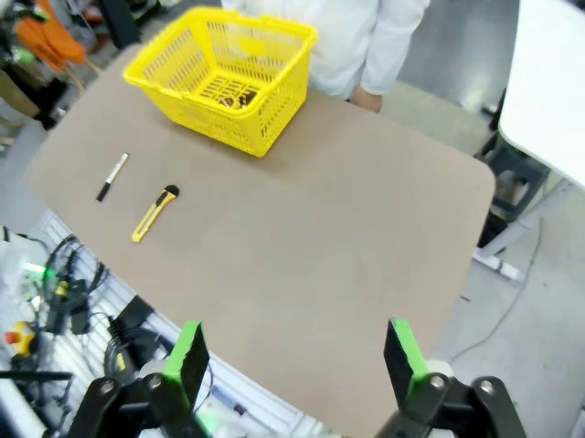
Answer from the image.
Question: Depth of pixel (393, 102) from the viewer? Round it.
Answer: 183 centimeters.

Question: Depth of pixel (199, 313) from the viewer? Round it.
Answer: 58 centimeters.

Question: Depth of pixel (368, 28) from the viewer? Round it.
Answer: 62 centimeters.

